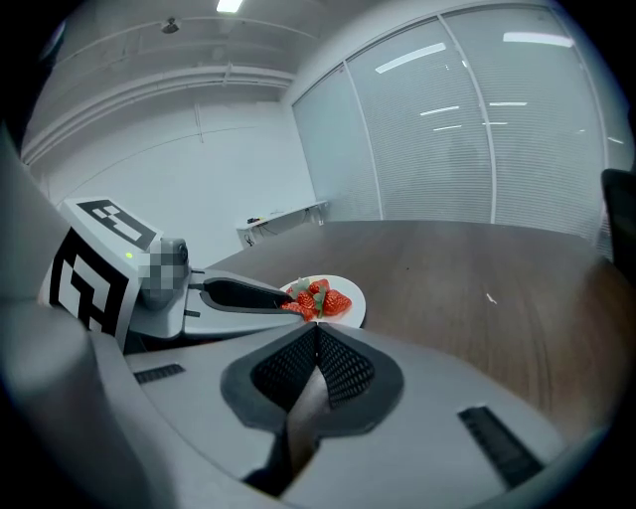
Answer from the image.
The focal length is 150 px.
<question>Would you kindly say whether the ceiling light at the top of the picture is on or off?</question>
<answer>It is on</answer>
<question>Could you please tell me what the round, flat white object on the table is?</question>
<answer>A plate</answer>
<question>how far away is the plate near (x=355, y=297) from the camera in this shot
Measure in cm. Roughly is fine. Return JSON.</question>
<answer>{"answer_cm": 19}</answer>
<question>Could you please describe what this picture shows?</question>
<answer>A wide-angle view shows robotic grippers with black fingers at a dark brown table, with red strawberries on a white plate, in a white room with glass panels along one side.</answer>
